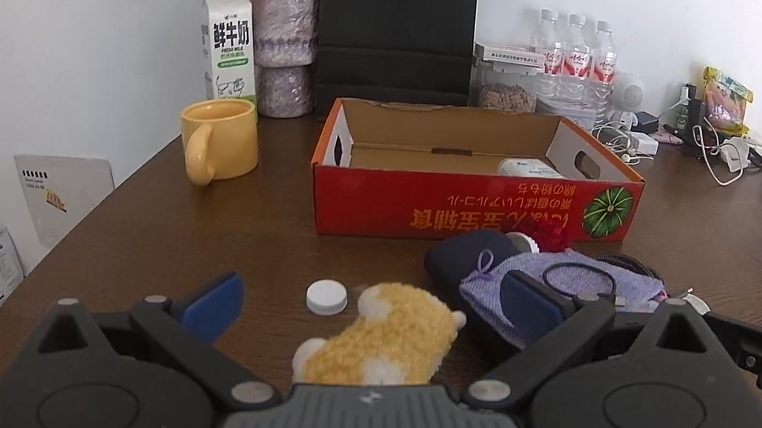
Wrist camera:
Prompt: Photographed from the same distance, which would take up fewer pixels in the image, the yellow mug @ <220, 141> or the white cap @ <326, 296>?
A) the white cap
B) the yellow mug
Response: A

Prompt: Should I tell someone to clear more table space for the yellow mug @ <220, 141> than for the white cap @ <326, 296>?
A) no
B) yes
Response: B

Prompt: If we cropped this photo down to only its left half, would the yellow mug @ <220, 141> still be in it?
A) no
B) yes
Response: B

Prompt: Counting pixel rows from the top of the image, which of the purple cloth pouch @ <564, 279> or the yellow mug @ <220, 141> has the lower row index?
A) the yellow mug
B) the purple cloth pouch
Response: A

Prompt: If the picture were flipped upside down, would the white cap @ <326, 296> be below the yellow mug @ <220, 141>?
A) no
B) yes
Response: A

Prompt: Told to pick the object farther right in the photo, which should the robot choose: the purple cloth pouch @ <564, 279> or the yellow mug @ <220, 141>?
A) the purple cloth pouch
B) the yellow mug
Response: A

